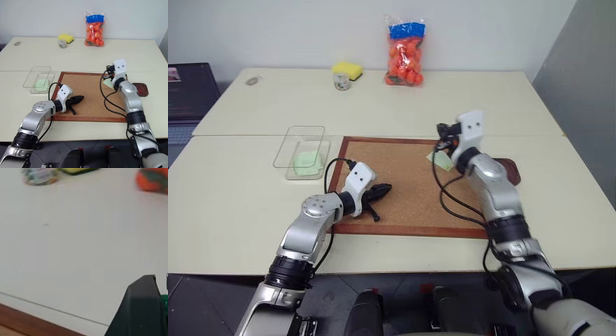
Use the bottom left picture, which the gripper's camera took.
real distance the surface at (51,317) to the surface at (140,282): 197 millimeters
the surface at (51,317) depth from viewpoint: 276 millimeters
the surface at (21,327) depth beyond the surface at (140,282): 166 millimeters
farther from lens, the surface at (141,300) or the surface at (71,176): the surface at (71,176)
